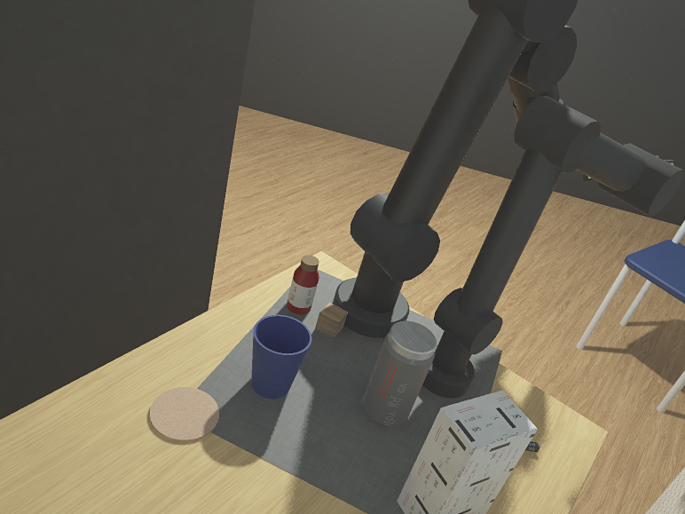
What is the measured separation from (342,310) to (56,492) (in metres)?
0.510

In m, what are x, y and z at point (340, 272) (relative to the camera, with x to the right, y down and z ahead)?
(-0.004, 0.030, 1.213)

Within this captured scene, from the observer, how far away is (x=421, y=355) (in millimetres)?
832

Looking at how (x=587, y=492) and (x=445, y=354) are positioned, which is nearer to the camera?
(x=445, y=354)

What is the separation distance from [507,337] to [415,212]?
5.626ft

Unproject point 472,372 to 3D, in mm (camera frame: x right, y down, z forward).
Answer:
(211, 187, 1002)

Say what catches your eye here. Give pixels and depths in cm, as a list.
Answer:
- cube (331, 320): 102.9 cm
- cup (274, 365): 85.0 cm
- bottle (303, 286): 104.0 cm
- jar (399, 373): 84.8 cm

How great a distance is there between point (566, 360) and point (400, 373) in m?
1.873

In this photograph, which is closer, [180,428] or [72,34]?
[180,428]

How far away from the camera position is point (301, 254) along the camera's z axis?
2.685 meters

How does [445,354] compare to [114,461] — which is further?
[445,354]

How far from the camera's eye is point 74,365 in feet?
4.160

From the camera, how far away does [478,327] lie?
0.910 metres

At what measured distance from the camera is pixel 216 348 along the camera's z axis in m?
0.959

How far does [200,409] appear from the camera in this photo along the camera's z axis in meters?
0.848

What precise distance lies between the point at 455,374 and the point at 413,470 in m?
0.250

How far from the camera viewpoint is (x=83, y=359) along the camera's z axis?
4.208 ft

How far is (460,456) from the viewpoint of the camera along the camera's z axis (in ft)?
2.254
